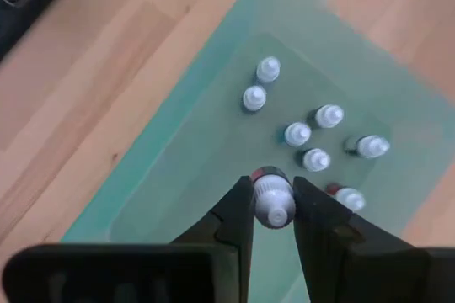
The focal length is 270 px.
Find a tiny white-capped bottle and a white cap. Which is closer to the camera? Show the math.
Tiny white-capped bottle: at (267, 71), depth: about 20.7 cm
White cap: at (273, 190), depth: about 9.4 cm
Compare the depths: 9.4 < 20.7
Answer: white cap
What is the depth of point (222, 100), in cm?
24.7
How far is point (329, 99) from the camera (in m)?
0.26
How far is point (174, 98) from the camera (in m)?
0.24
